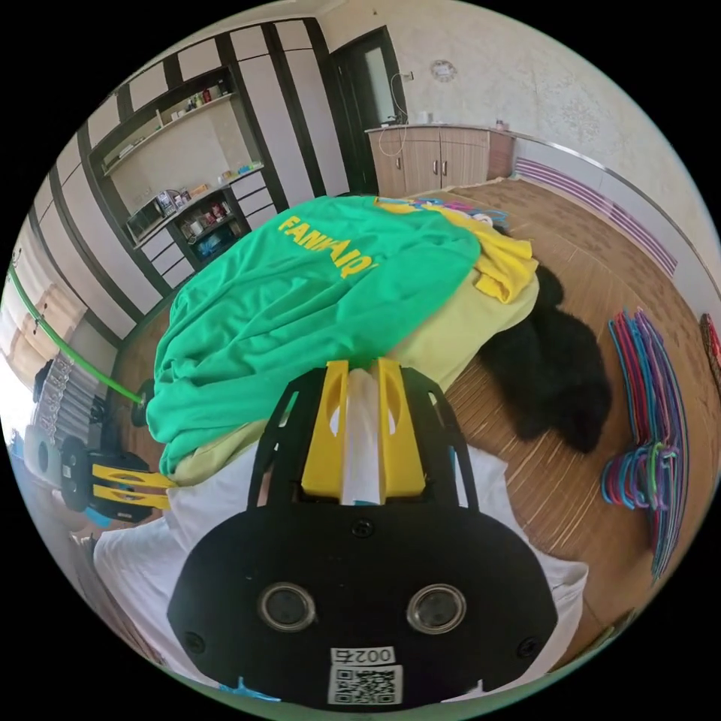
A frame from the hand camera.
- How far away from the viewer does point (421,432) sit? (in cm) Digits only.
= 7.7
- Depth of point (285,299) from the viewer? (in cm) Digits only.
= 37.6
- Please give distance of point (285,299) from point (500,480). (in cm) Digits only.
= 47.5
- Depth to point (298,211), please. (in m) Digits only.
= 0.603
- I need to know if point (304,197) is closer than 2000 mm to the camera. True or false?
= false
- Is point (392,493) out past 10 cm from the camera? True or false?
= false
